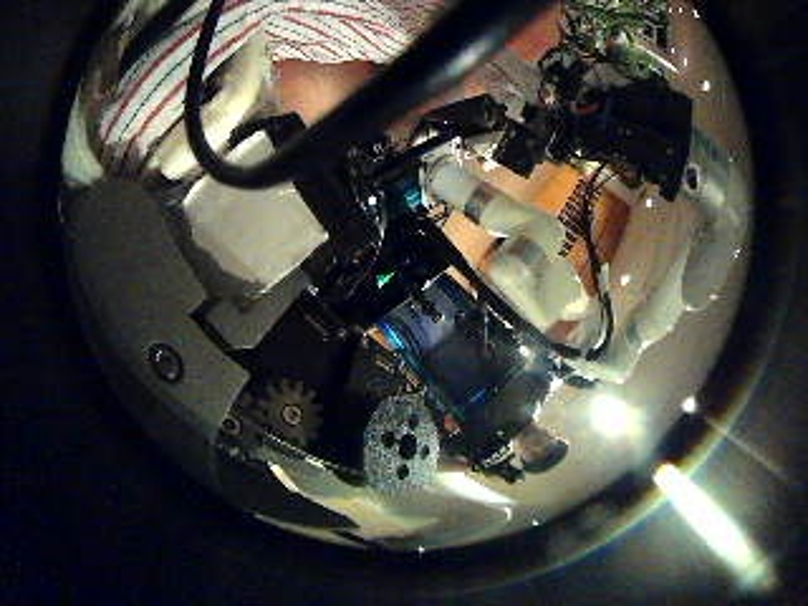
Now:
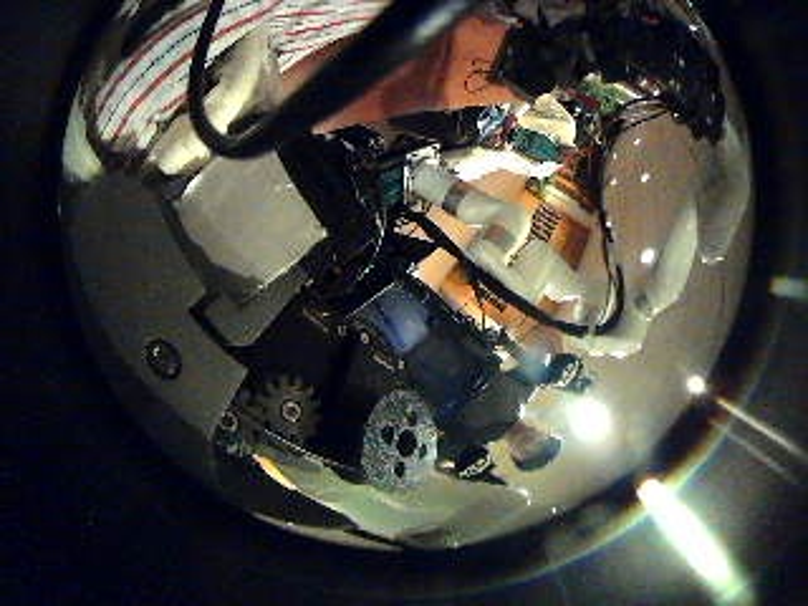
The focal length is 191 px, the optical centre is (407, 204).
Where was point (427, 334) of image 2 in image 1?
[449, 334]
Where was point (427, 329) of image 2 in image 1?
[450, 328]
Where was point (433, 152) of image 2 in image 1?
[453, 149]
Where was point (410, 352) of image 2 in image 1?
[431, 351]
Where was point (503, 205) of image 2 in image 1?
[530, 212]
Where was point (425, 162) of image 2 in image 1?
[444, 161]
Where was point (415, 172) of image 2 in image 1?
[433, 174]
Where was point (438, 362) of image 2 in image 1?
[461, 361]
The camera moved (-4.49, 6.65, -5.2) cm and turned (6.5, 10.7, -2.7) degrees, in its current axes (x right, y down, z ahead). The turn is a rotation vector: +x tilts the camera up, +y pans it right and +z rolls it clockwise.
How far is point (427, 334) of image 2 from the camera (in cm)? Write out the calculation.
Match in image 1: (449, 334)
Lens distortion: too large to triangulate
Depth ≈ 67.4 cm
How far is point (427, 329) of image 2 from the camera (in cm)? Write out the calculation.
Match in image 1: (450, 328)
Lens distortion: too large to triangulate
Depth ≈ 69.4 cm
